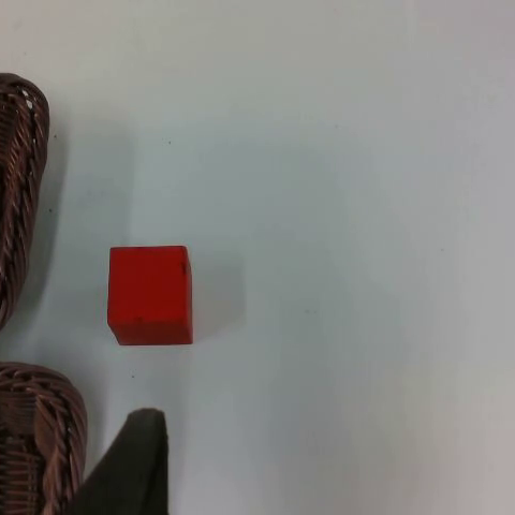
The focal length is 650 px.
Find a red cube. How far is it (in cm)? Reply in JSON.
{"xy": [150, 295], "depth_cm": 39.0}
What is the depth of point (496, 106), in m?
0.491
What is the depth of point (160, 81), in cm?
51.9
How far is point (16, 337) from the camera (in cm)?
43.8
